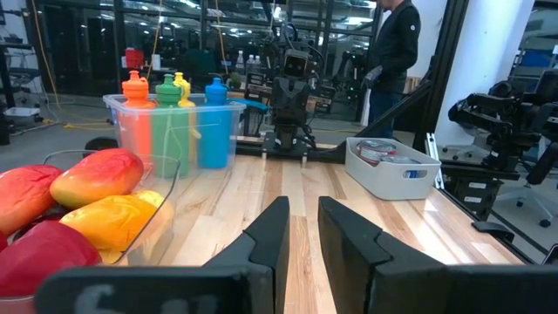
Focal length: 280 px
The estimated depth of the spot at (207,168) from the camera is 64.7 cm.
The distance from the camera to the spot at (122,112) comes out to 50.4 cm.
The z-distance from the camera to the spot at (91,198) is 29.0 cm.
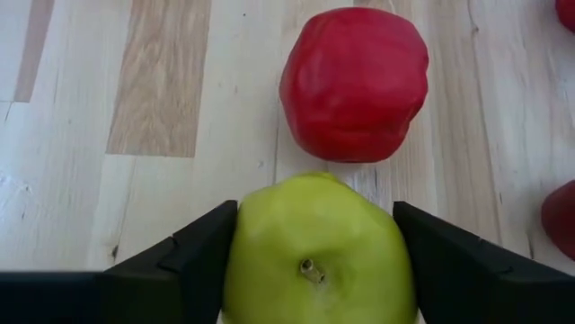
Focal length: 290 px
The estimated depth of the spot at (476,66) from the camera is 16.7 cm.
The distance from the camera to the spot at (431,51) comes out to 16.7 cm.
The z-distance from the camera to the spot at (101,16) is 15.7 cm.
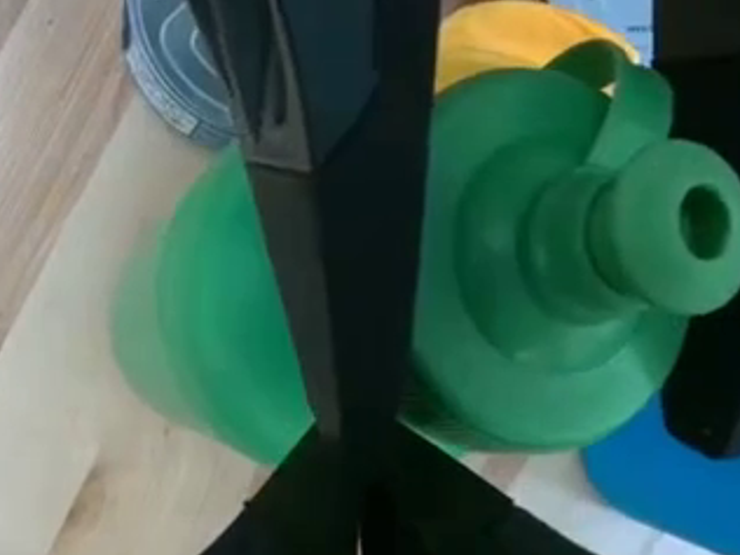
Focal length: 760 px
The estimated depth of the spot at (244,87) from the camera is 7.8 cm.
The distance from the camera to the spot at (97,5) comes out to 25.3 cm.
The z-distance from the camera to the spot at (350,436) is 8.8 cm.
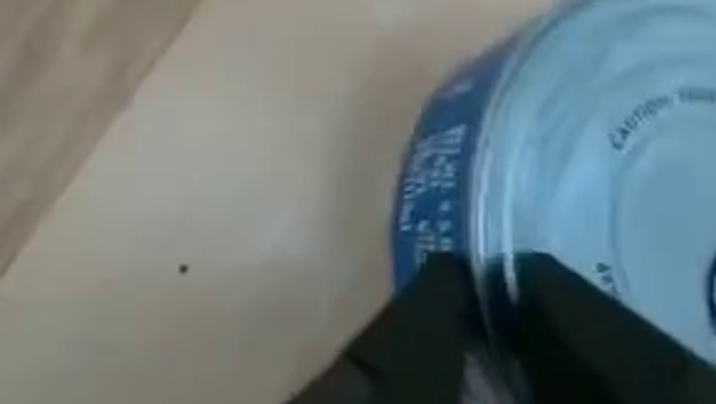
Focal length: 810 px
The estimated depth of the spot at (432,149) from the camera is 11.5 cm.
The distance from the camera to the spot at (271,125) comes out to 12.3 cm.
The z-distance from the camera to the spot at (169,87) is 11.8 cm.
